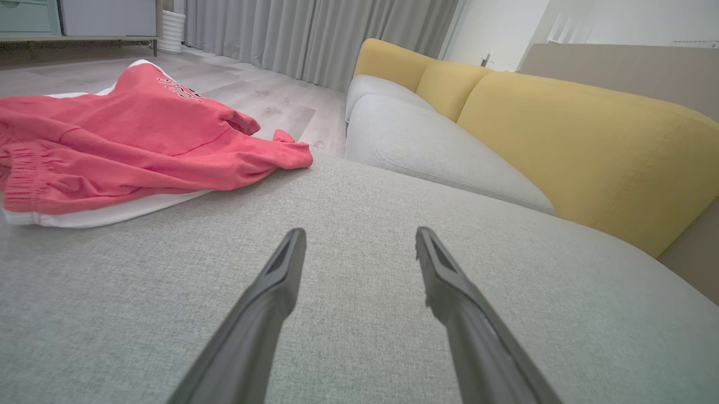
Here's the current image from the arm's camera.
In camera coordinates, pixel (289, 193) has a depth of 11.9 in.
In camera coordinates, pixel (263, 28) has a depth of 126.6 in.
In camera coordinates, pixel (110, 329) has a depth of 5.9 in.
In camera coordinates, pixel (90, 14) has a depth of 62.3 in.
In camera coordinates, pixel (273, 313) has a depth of 2.9 in.
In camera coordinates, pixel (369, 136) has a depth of 32.7 in.
